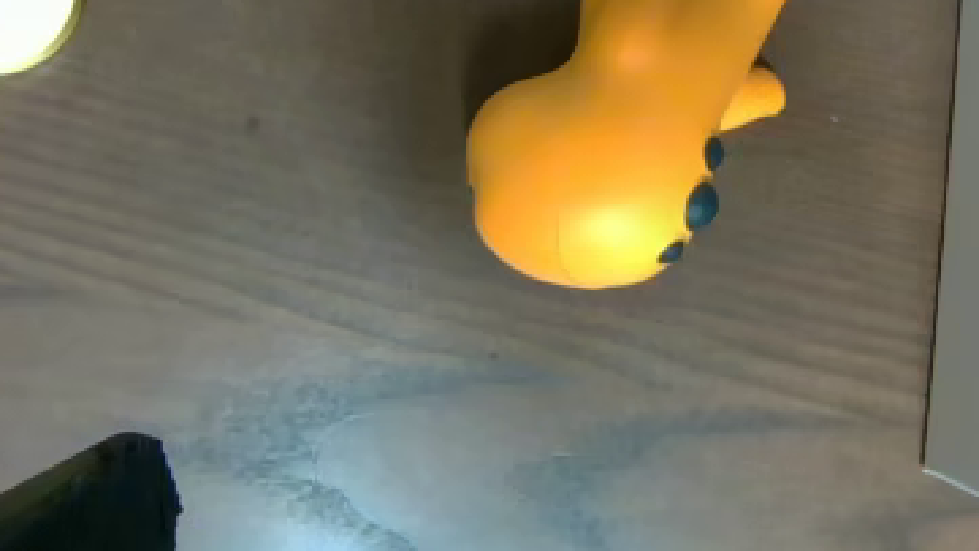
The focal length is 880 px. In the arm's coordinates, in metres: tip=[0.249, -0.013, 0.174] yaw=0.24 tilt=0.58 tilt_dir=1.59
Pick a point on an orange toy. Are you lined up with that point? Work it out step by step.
Orange toy: pixel (597, 153)
Spot straight below the gripper: (488, 343)
Error right in the image ≈ 0.023 m
Error up in the image ≈ 0.052 m
Image right, in the arm's axes = (cos(yaw), sin(yaw)) = (cos(0.24), sin(0.24)) = (0.971, 0.238)
Image up, in the arm's axes = (-sin(yaw), cos(yaw)) = (-0.238, 0.971)
Move = error right · image right + error up · image up = 0.023 · (0.971, 0.238) + 0.052 · (-0.238, 0.971) = (0.010, 0.056) m
Goal = tip + move = (0.249, -0.013) + (0.010, 0.056) = (0.259, 0.043) m
Distance to move = √(0.010² + 0.056²) = 0.057 m
Lined up (within 0.02 m)? 0.057 ≥ 0.02, so no
